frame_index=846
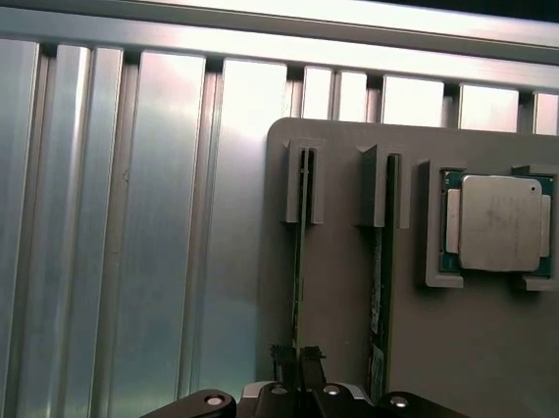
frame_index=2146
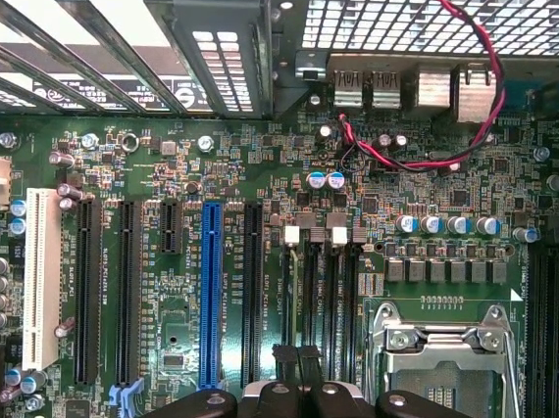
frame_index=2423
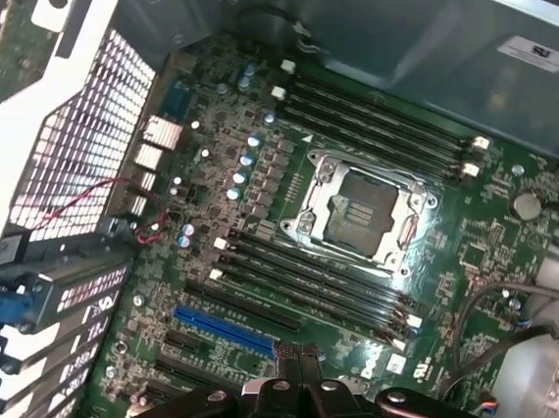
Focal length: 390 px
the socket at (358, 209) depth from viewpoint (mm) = 287
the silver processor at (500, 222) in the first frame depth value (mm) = 171
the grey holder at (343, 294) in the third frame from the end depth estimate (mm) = 179
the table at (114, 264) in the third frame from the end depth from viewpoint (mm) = 182
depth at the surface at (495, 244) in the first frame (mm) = 170
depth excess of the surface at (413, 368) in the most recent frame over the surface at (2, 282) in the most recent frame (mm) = 115
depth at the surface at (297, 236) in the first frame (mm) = 169
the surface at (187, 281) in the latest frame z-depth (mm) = 289
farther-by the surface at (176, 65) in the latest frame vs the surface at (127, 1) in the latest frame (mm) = 87
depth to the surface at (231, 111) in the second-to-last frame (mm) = 182
